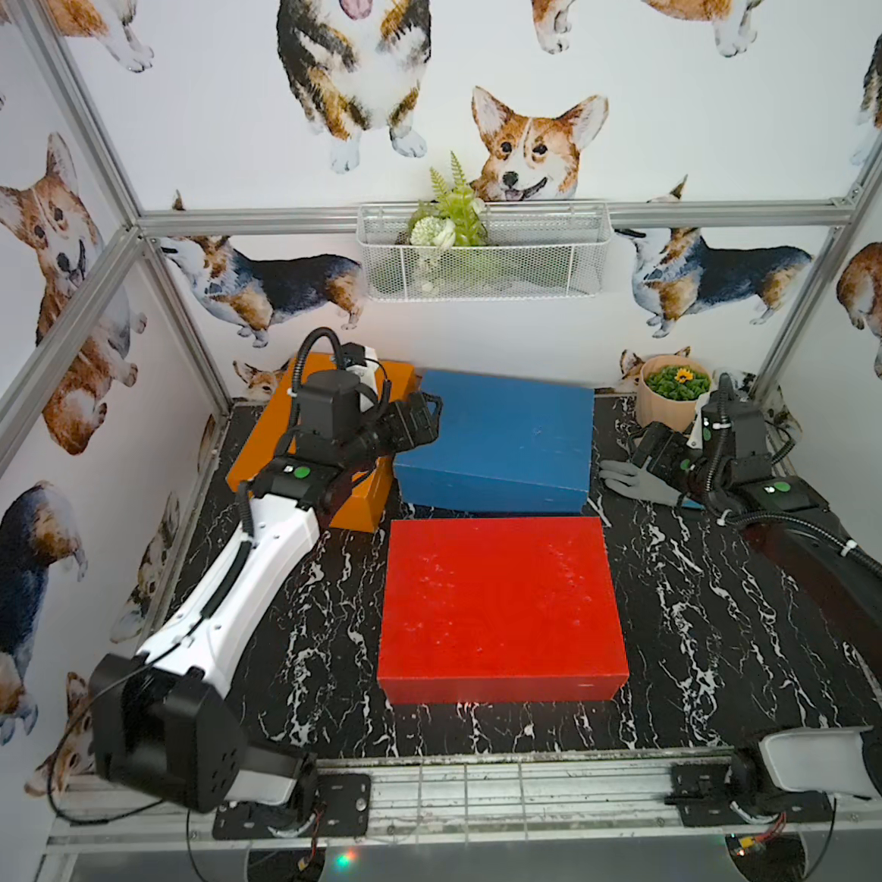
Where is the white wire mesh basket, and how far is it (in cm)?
(411, 250), 85.4 cm
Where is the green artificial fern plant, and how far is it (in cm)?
(453, 218), 84.0 cm
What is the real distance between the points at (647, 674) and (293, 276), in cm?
91.1
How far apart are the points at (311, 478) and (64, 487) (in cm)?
43.4
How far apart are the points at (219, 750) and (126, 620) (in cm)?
60.0
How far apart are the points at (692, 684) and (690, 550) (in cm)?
23.4
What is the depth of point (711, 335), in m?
1.165
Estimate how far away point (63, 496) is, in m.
0.769
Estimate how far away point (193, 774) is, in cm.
41.2
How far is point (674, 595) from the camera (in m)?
0.947
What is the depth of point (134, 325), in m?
0.952
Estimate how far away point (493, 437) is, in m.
1.026
